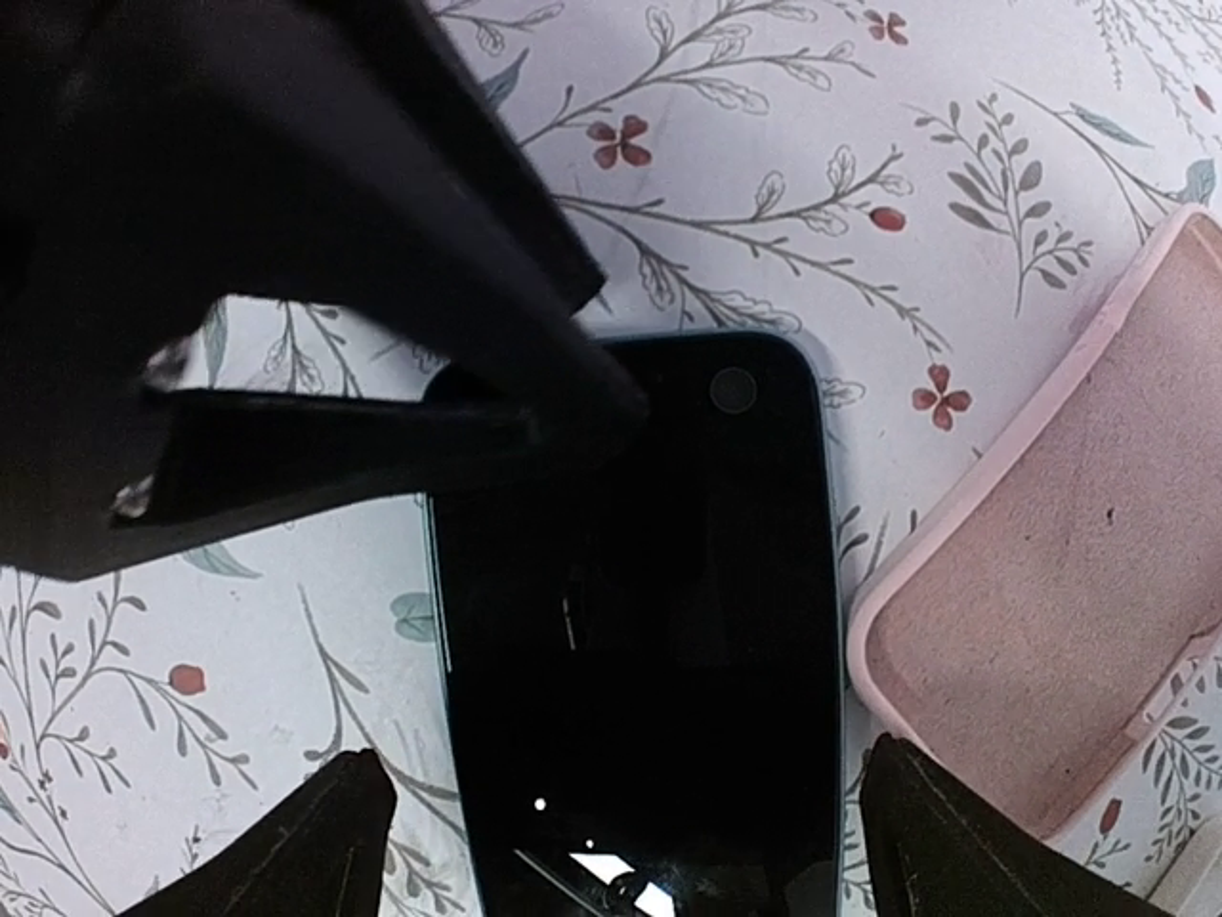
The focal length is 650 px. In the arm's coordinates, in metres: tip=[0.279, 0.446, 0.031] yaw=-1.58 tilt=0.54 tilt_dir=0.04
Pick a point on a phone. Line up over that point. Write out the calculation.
Phone: at (642, 654)
Where the gripper would land: (625, 745)
Gap right in the image ≈ 0.003 m
Gap up in the image ≈ 0.018 m
Image right, in the arm's axes = (cos(yaw), sin(yaw)) = (cos(-1.58), sin(-1.58)) = (-0.009, -1.000)
Image up, in the arm's axes = (-sin(yaw), cos(yaw)) = (1.000, -0.009)
Move = gap right × image right + gap up × image up = 0.003 × (-0.009, -1.000) + 0.018 × (1.000, -0.009) = (0.018, -0.003) m
New position = tip + move = (0.279, 0.446) + (0.018, -0.003) = (0.297, 0.443) m
Distance to move = √(0.018² + (-0.003)²) = 0.018 m
Lined up before the move (within 0.02 m)? 0.018 < 0.02, so yes
